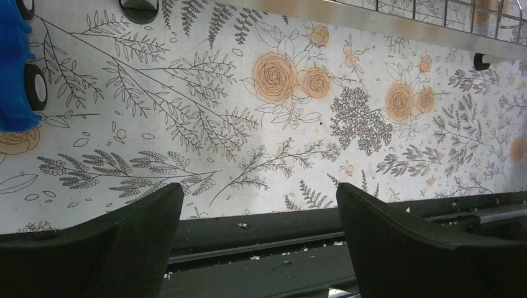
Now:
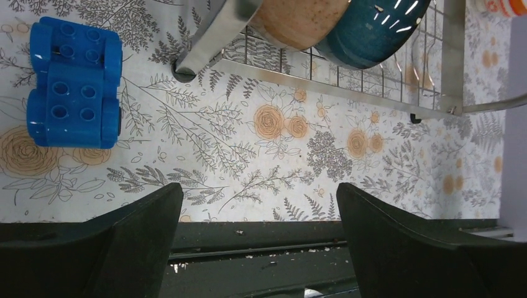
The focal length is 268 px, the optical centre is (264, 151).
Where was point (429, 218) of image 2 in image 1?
[489, 192]
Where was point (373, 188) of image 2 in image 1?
[419, 160]
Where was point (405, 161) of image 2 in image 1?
[463, 122]
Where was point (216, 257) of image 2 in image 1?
[211, 262]
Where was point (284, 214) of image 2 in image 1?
[301, 201]
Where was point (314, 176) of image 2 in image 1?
[341, 149]
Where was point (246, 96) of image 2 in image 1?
[239, 41]
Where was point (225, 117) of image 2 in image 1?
[209, 73]
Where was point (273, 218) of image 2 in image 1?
[286, 207]
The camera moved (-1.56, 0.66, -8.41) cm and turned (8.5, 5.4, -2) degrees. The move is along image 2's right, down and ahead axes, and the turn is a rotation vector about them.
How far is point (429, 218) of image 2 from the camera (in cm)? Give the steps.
Same point in image 1: (489, 192)
Lens distortion: small
With the camera's turn undone = (489, 192) rotated by (-8.5, -5.4, 2) degrees = (454, 237)
Shift in x = 454 − 429 = 25 px
Pixels from centre = 454 − 264 = 190 px
Depth = (focal length × move right − pixels from centre × move ahead) ÷ shift = (268 × (-1.56) − 190 × (-8.41)) ÷ 25 = (-418.08 − (-1597.9)) ÷ 25 = 1179.82 ÷ 25 = 47.2 cm
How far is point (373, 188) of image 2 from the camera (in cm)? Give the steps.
Same point in image 1: (419, 160)
Lens distortion: small
With the camera's turn undone = (419, 160) rotated by (-8.5, -5.4, 2) degrees = (388, 204)
Shift in y = 204 − 188 = 16 px
Pixels from centre = 204 − 151 = 53 px
Depth = (focal length × move down − pixels from centre × move ahead) ÷ shift = (268 × 0.66 − 53 × (-8.41)) ÷ 16 = (176.88 − (-445.73)) ÷ 16 = 622.61 ÷ 16 = 38.9 cm
